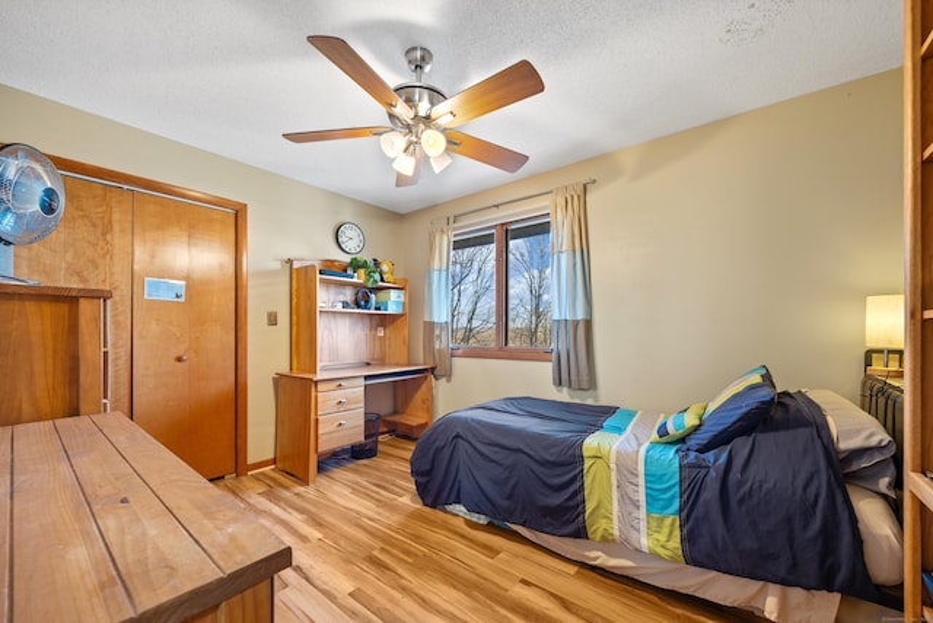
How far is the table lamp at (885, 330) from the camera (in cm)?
179.8
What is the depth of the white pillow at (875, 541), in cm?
126.4
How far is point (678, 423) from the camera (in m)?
1.81
